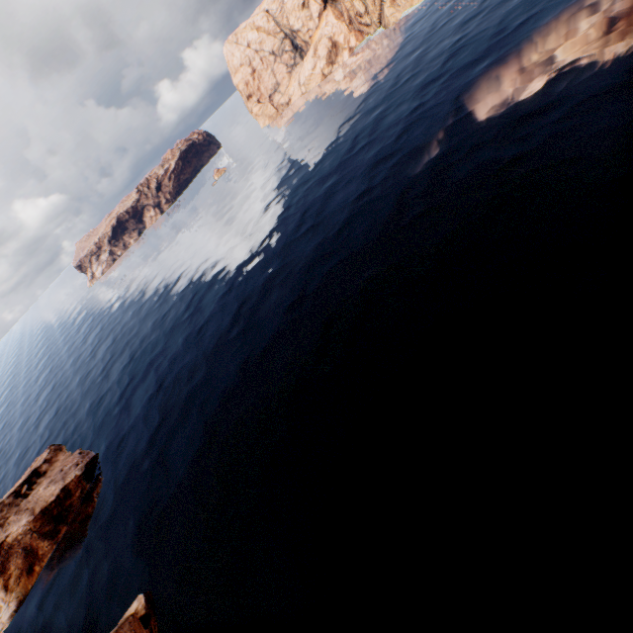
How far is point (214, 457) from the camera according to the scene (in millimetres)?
33500

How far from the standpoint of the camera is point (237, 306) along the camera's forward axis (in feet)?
165

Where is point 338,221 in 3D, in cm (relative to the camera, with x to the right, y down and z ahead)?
(328, -1408, 4669)

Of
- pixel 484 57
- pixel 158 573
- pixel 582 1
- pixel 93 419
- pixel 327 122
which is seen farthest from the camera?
pixel 327 122

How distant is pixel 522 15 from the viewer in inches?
1940

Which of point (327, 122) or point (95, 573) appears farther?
point (327, 122)

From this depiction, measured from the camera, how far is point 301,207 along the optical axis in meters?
58.0

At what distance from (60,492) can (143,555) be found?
22.5 metres

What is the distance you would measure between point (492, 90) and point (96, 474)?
7729 centimetres

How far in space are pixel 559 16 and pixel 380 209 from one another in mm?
35904

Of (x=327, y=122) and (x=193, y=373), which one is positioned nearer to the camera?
(x=193, y=373)

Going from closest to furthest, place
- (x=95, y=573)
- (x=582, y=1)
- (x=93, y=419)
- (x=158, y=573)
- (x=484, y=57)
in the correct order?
1. (x=158, y=573)
2. (x=95, y=573)
3. (x=582, y=1)
4. (x=484, y=57)
5. (x=93, y=419)

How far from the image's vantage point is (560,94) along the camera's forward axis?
1329 inches

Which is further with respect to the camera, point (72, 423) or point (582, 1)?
point (72, 423)

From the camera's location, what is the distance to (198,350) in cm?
4972

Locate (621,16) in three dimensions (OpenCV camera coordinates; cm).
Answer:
(3386, -3331, 3512)

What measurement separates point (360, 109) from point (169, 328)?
203 feet

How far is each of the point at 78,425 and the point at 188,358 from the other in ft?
105

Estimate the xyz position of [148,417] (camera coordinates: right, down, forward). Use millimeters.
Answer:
(-24779, 14985, 46781)

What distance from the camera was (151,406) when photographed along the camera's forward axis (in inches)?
1903

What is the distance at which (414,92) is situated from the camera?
57.1m

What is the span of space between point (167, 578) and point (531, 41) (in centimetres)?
7606

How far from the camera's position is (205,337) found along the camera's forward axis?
5088 cm
